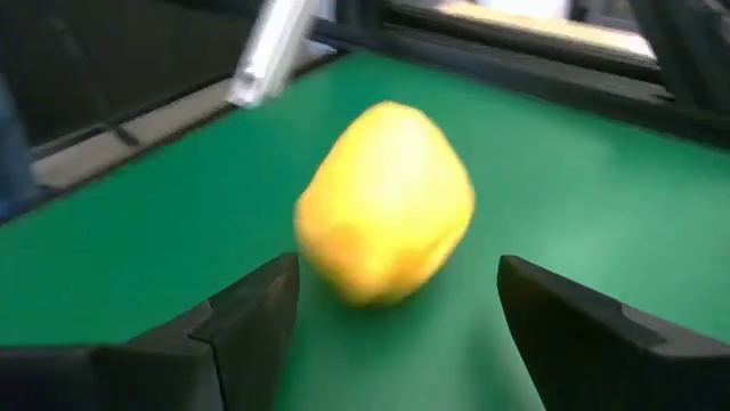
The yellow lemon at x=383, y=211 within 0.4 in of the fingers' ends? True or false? False.
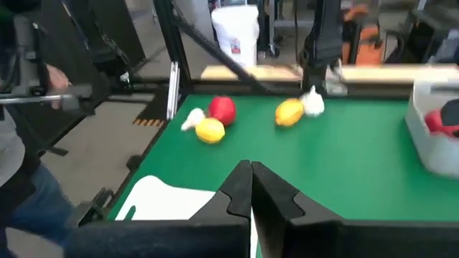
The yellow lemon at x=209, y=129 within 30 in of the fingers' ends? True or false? True.
